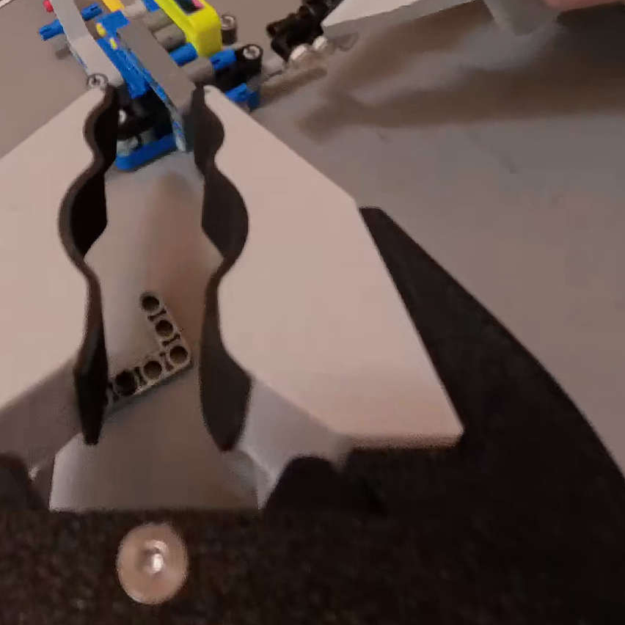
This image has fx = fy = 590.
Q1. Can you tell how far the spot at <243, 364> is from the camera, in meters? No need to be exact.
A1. The spot at <243, 364> sits about 0.08 meters away.

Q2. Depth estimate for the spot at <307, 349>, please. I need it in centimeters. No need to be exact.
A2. 8 centimeters, roughly.

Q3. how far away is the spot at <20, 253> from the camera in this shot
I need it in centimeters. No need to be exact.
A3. Looks like 8 centimeters.

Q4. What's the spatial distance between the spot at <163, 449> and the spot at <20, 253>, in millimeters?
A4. I'd say 96 millimeters.

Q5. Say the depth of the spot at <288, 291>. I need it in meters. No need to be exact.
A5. I'd estimate 0.08 meters.

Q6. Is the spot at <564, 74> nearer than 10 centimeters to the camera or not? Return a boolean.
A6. false

